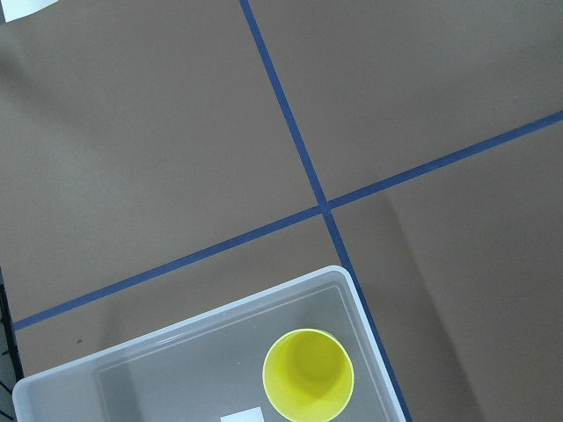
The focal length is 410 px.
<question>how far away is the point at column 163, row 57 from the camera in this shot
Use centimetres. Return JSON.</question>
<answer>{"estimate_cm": 50.9}</answer>
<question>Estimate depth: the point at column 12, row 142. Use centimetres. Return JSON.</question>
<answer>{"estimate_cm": 52.5}</answer>
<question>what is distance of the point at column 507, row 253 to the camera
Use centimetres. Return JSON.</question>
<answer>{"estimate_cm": 40.9}</answer>
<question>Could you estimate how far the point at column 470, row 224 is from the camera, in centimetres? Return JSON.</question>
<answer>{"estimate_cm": 41.9}</answer>
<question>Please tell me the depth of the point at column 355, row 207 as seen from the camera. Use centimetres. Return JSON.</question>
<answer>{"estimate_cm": 44.1}</answer>
